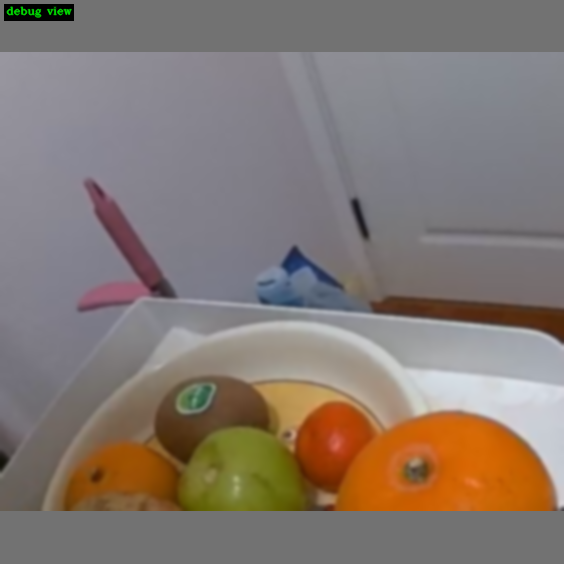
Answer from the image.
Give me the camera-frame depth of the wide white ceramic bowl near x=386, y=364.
275 mm
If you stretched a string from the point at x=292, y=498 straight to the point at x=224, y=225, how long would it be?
948 mm
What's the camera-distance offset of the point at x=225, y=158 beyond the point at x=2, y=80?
387 mm
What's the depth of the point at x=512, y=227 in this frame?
1234 mm
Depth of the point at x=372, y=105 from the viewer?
1218 mm
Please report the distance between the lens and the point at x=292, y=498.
233 mm
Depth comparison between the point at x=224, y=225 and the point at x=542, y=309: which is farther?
the point at x=542, y=309
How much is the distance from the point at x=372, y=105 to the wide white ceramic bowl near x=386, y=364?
1030 mm
